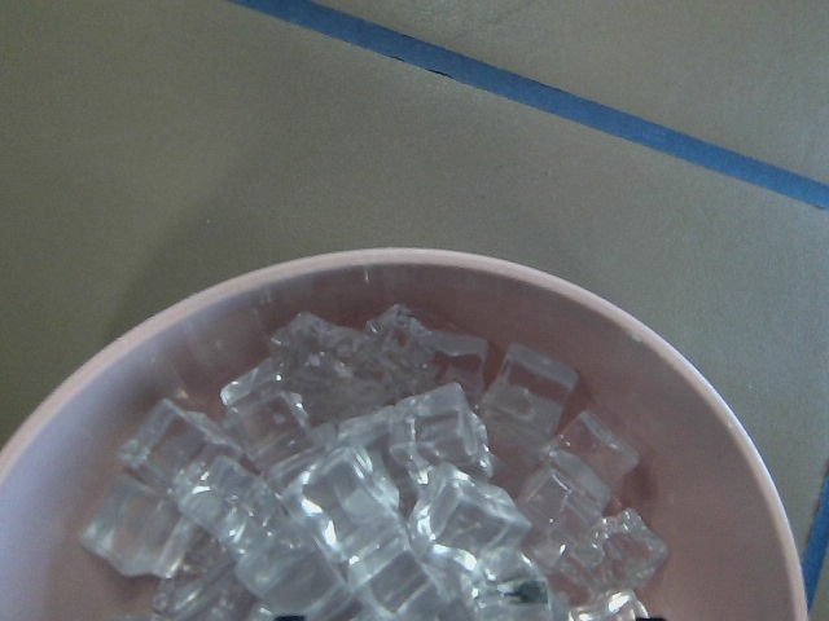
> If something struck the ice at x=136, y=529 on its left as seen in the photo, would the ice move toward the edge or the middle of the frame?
the middle
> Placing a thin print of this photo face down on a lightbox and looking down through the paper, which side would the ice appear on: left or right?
right
